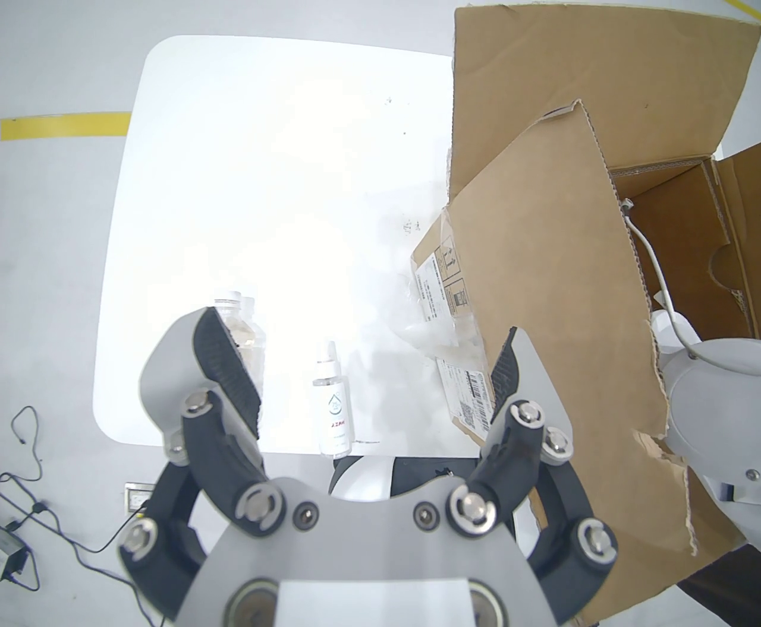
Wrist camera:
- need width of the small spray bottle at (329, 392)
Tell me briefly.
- The physical width of the small spray bottle at (329, 392) comes out to 4.4 centimetres.
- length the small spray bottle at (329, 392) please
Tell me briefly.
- The maximum extent of the small spray bottle at (329, 392) is roughly 14.0 centimetres.
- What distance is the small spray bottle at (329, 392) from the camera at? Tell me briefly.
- The estimated depth of the small spray bottle at (329, 392) from the camera is 33.7 centimetres.
